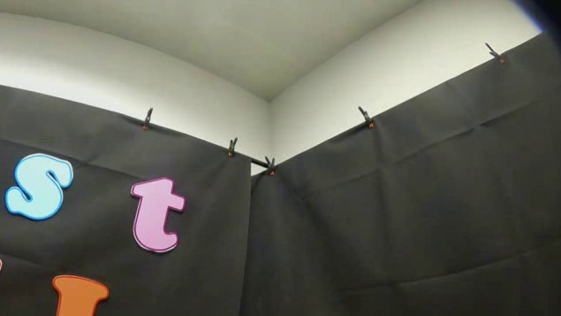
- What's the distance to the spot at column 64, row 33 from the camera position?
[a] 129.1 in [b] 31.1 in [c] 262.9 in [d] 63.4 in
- [d]
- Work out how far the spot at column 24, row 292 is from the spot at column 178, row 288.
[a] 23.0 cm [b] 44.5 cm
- [b]
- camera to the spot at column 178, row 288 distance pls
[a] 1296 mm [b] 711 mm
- [b]
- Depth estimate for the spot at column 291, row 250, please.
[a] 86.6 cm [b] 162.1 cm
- [a]
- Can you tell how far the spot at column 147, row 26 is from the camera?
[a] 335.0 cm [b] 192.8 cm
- [b]
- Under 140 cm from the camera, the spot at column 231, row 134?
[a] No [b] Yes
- [a]
